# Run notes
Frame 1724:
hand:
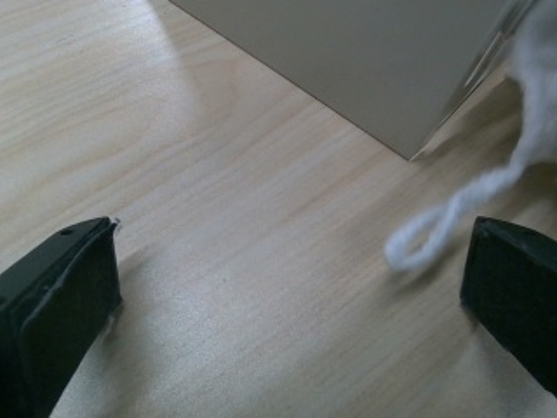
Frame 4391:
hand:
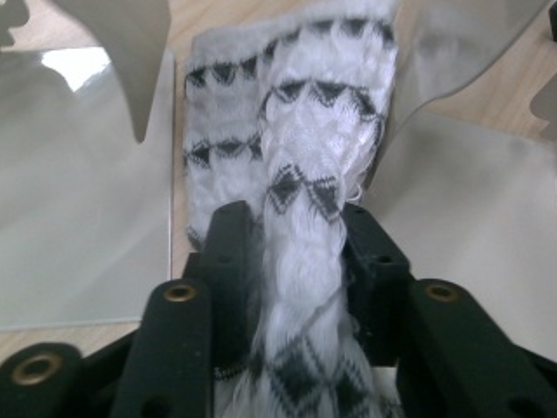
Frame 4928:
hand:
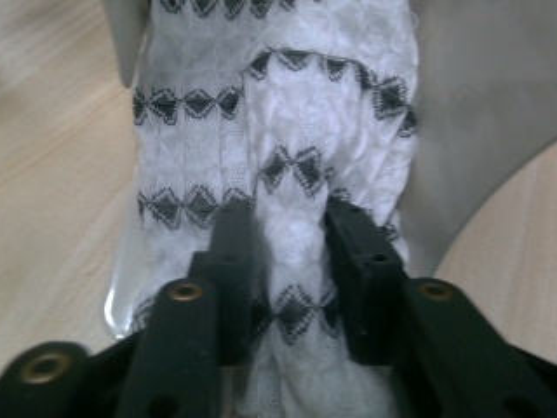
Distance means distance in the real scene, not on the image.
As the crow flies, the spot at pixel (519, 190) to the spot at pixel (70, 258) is 160 millimetres.
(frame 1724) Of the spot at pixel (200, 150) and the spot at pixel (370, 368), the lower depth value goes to the spot at pixel (370, 368).
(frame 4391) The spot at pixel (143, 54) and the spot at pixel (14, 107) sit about 78 millimetres from each other.
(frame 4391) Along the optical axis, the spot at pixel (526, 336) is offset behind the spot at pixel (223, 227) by 50 millimetres.
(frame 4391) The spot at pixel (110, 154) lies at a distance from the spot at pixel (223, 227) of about 90 millimetres.
